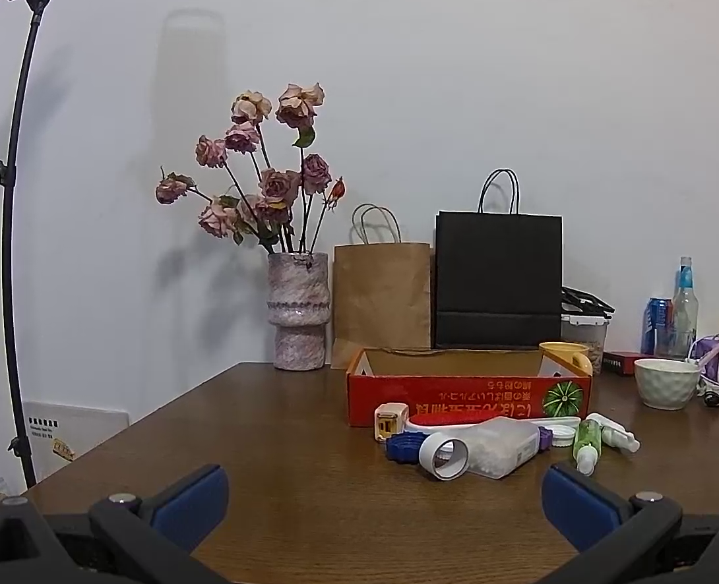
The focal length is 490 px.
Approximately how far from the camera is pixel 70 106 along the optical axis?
118.4cm

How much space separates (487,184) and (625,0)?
681 mm

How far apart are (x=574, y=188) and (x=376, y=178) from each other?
451 mm

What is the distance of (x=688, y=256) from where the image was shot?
1002 mm

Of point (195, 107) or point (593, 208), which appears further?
point (195, 107)

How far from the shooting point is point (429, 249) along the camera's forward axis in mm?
1023

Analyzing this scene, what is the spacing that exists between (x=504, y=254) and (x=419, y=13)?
0.637 m

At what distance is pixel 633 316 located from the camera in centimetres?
102.8

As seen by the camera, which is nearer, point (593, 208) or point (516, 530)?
point (516, 530)

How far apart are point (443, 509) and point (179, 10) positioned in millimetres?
1352

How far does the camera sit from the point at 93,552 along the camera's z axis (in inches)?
3.12

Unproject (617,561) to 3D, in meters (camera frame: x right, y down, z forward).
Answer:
(0.042, 0.043, 0.063)

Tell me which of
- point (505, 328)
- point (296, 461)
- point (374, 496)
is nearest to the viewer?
point (374, 496)

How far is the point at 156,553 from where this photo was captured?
70mm

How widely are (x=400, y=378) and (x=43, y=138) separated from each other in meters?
1.288

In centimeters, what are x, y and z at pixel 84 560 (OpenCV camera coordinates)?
(-5.8, 5.3, 7.9)

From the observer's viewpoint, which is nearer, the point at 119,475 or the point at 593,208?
the point at 119,475

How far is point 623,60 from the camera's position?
100.2cm

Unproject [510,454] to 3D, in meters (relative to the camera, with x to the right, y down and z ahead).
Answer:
(0.152, 0.162, 0.459)

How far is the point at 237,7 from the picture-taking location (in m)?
1.114

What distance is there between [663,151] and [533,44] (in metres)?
0.408

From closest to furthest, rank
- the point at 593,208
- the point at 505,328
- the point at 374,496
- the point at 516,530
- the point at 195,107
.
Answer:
the point at 516,530 → the point at 374,496 → the point at 505,328 → the point at 593,208 → the point at 195,107

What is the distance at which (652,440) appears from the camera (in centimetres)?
54.1
